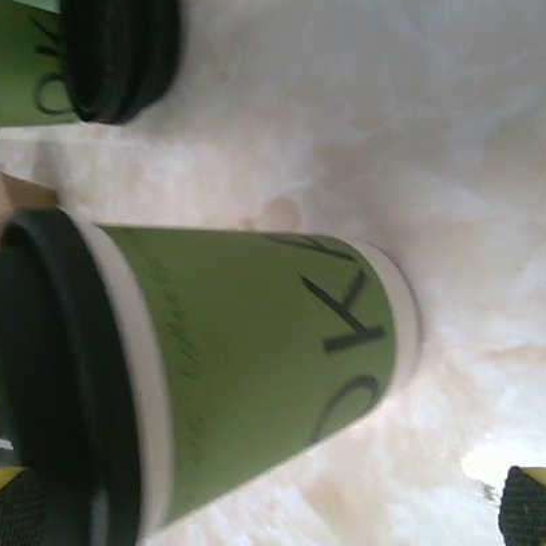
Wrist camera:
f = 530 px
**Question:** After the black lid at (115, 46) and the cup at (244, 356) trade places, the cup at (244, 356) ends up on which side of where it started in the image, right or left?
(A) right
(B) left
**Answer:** (B)

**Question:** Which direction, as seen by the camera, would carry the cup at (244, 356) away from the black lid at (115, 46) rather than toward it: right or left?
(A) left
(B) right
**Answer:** (B)

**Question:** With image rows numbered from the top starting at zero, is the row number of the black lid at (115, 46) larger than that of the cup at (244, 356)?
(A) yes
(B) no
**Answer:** (B)

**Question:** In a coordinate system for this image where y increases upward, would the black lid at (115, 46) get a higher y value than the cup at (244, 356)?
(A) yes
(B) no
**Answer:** (A)

